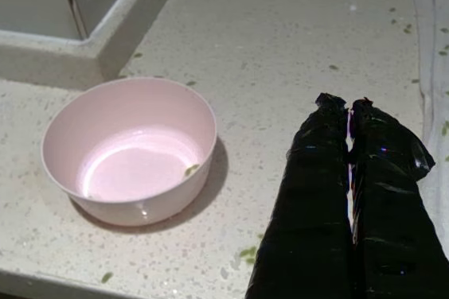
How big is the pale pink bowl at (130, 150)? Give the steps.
Real span ≈ 11.8 cm
Opposite edges: (78, 204), (191, 89)
Apparent span = √((191 − 78)² + (204 − 89)²) = 161 px
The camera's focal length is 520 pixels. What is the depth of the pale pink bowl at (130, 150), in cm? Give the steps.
Depth = focal length × real span / apparent span = 520 × 11.8 / 161 = 38.1 cm
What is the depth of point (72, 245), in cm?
36.8
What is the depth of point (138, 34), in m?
0.500
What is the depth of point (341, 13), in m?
0.557
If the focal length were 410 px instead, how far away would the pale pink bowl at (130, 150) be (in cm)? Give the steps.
Depth = focal length × real span / apparent span = 410 × 11.8 / 161 = 30.0 cm
